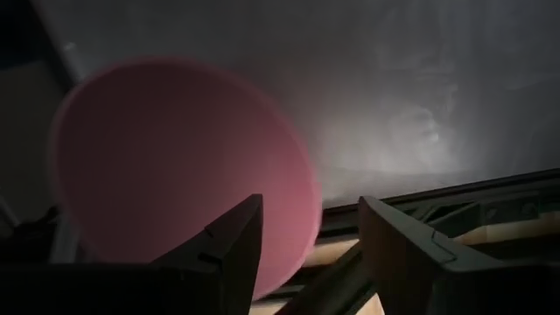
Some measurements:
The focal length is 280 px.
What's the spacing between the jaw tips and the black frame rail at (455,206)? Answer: about 0.111 m
